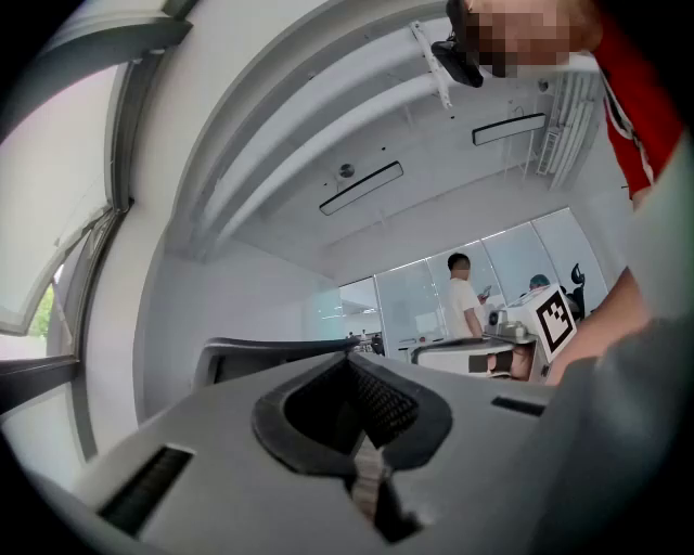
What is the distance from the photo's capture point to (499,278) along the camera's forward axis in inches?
83.72

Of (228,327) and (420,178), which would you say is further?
(420,178)

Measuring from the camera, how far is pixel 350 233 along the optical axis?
3.56m

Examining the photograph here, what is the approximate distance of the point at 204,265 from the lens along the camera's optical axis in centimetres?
168.8

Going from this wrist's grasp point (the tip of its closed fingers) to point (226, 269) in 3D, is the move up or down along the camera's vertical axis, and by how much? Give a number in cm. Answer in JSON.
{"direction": "up", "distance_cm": 16.2}

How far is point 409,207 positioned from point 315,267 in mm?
2269

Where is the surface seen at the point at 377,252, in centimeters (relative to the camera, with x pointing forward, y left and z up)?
(325.6, -63.5, 51.5)

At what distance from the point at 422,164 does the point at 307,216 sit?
2.17m

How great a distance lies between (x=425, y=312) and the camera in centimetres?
274.8

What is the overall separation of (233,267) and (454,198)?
12.607 ft

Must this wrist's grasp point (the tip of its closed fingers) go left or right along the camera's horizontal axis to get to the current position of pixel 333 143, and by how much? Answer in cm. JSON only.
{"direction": "left", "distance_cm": 8.0}

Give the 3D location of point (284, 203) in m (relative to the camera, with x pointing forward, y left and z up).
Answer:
(2.563, 1.057, 1.270)

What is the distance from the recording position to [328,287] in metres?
3.53

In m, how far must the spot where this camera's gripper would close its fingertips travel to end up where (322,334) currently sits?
3.12

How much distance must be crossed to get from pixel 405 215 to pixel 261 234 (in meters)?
2.67

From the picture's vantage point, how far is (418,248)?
286.3 centimetres

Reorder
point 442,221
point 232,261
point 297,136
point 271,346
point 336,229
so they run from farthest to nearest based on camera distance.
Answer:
point 336,229
point 442,221
point 232,261
point 297,136
point 271,346

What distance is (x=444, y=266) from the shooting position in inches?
105.48

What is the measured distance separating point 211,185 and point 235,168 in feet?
5.23

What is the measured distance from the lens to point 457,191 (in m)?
2.52

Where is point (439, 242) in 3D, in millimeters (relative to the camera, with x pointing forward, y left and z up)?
(2671, -1668, 630)

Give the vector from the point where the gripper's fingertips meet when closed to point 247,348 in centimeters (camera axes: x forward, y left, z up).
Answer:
(8.4, 14.3, -4.4)

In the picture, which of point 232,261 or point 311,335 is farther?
point 311,335

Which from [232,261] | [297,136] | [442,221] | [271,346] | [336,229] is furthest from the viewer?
[336,229]

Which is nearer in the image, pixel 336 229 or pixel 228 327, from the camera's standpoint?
pixel 228 327

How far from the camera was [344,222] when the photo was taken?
322.2cm

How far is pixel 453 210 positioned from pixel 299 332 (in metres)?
3.47
